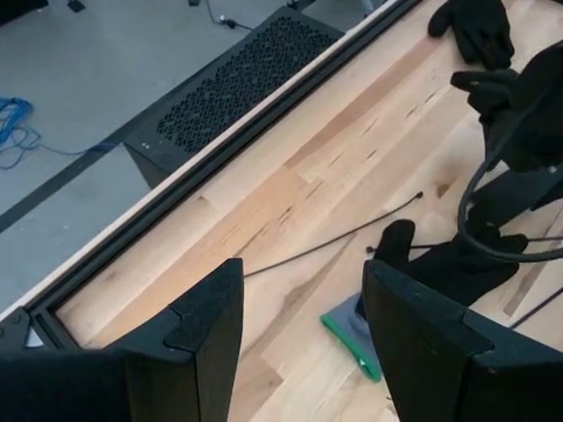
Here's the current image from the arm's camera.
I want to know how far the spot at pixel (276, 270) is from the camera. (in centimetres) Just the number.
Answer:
42
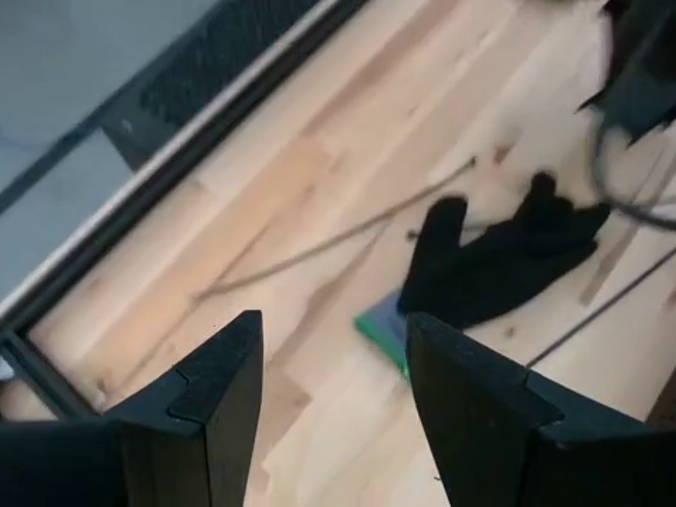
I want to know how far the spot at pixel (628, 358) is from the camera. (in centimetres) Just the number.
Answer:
39
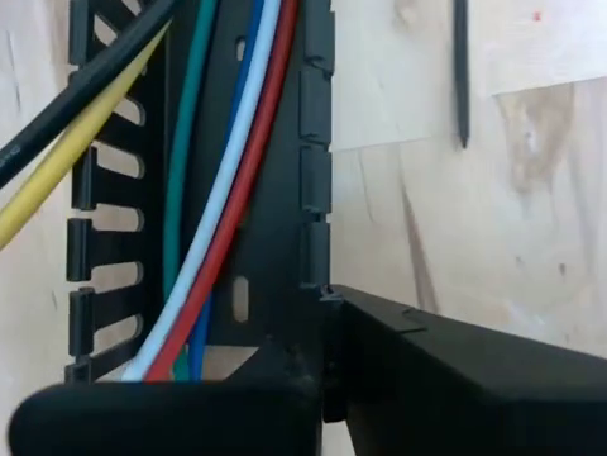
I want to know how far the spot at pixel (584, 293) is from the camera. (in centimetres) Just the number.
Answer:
11
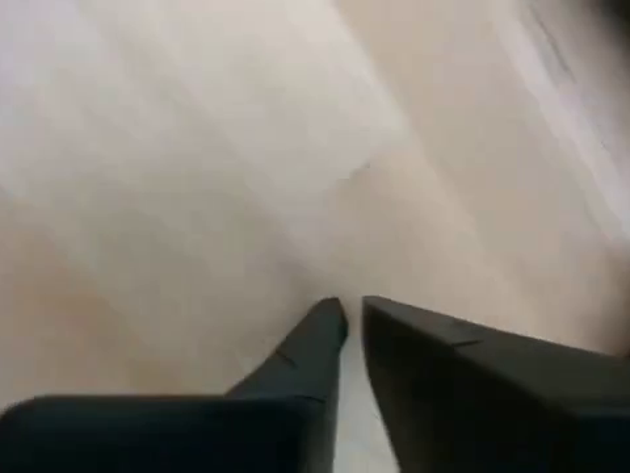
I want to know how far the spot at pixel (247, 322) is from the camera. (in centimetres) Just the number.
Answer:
10
